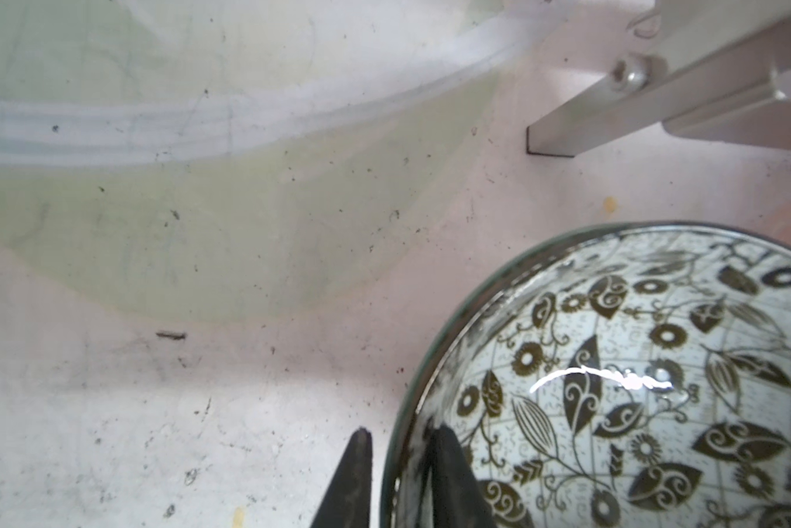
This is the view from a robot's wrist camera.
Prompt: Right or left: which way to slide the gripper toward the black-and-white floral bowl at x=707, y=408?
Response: right

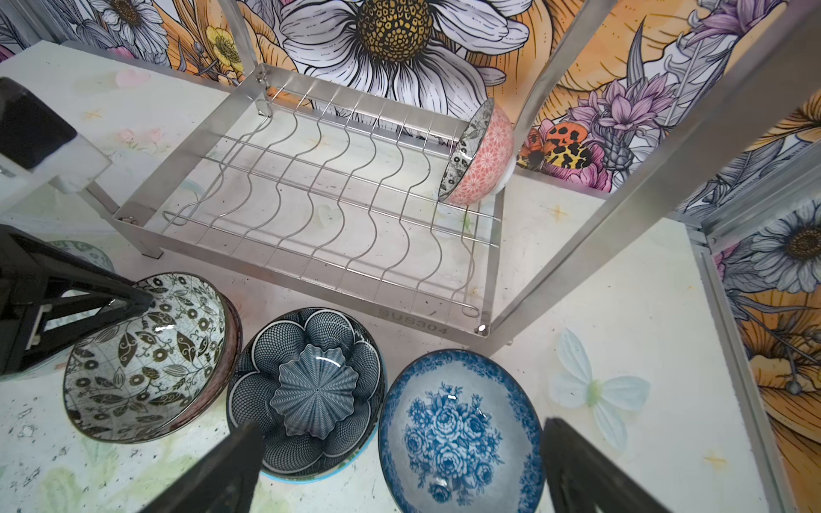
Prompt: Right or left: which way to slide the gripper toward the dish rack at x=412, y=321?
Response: right

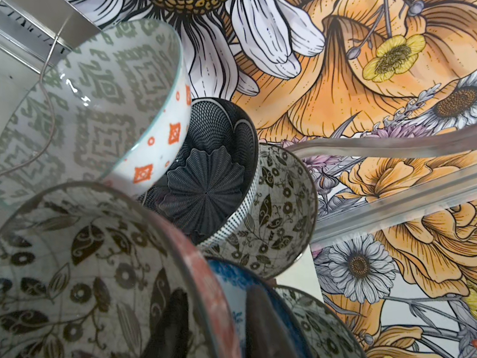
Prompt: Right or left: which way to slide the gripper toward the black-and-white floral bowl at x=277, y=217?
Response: right

